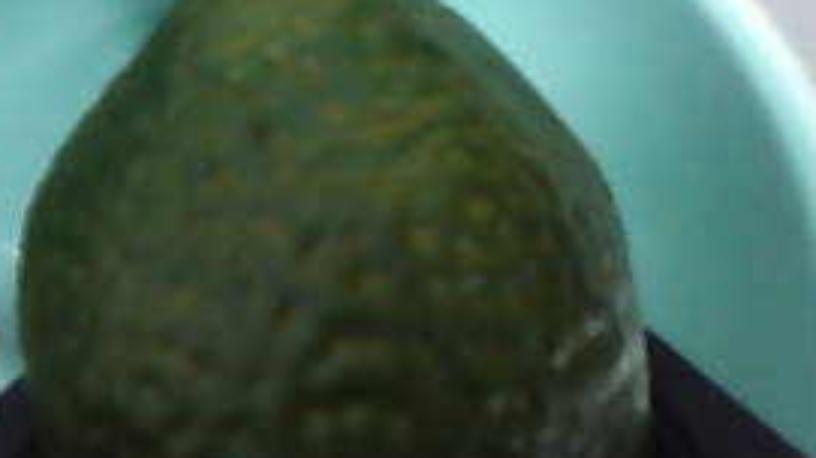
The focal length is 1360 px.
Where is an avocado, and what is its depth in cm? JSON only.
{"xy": [332, 335], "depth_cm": 8.4}
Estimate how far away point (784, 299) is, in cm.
15.8
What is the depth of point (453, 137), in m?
0.097
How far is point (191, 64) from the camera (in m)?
0.104
